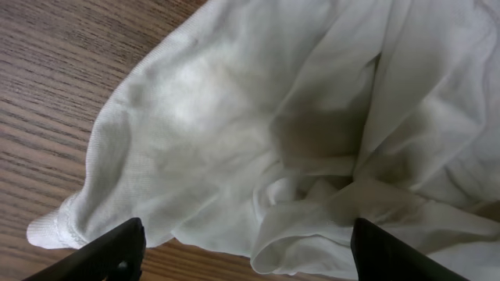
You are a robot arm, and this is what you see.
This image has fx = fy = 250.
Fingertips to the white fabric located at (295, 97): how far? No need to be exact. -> 2 inches
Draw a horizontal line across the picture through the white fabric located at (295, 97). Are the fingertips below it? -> yes
